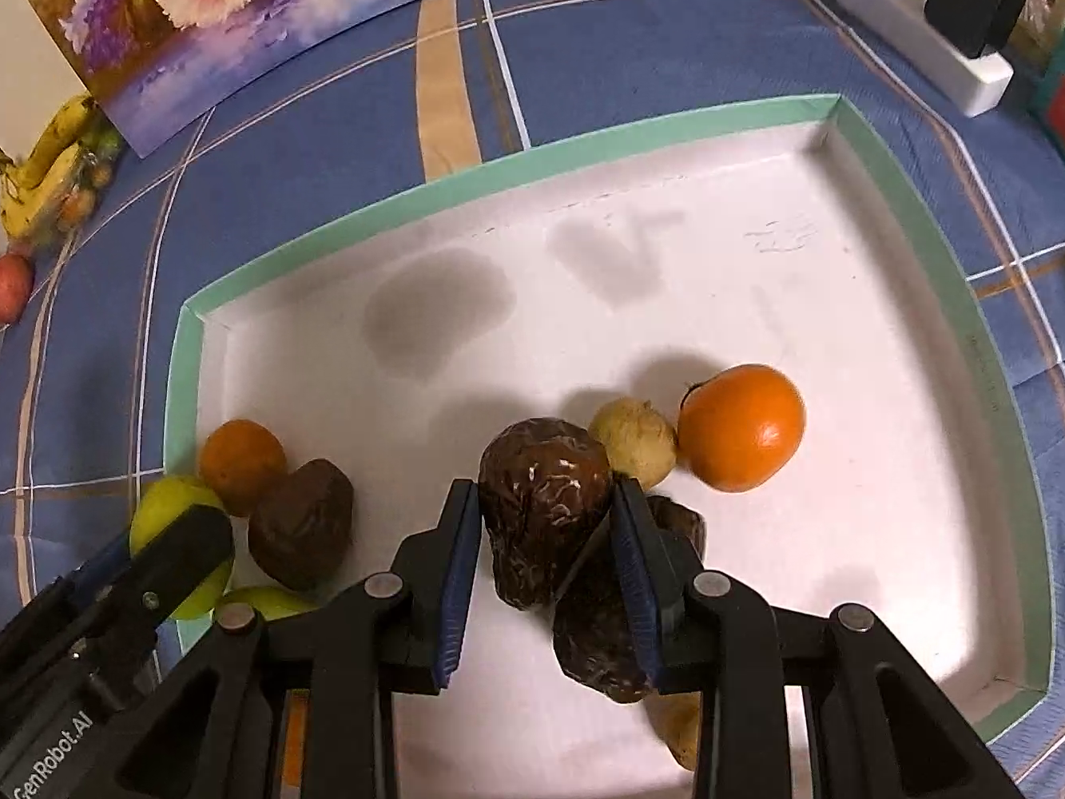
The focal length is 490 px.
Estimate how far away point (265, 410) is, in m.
0.179
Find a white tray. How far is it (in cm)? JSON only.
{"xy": [526, 285], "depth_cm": 17.1}
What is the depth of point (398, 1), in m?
0.264
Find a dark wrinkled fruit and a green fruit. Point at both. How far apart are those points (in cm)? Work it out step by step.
Dark wrinkled fruit: at (544, 473), depth ≈ 10.8 cm
Green fruit: at (172, 494), depth ≈ 12.4 cm
Offset in the image plane ≈ 12.3 cm
Depth offset = 12.4 - 10.8 = 1.6 cm
Distance = √(offset in the image plane² + depth offset²) = √(12.3² + 1.6²) = 12.4 cm
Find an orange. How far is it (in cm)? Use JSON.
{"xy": [740, 426], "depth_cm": 11.1}
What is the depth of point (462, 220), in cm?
17.7
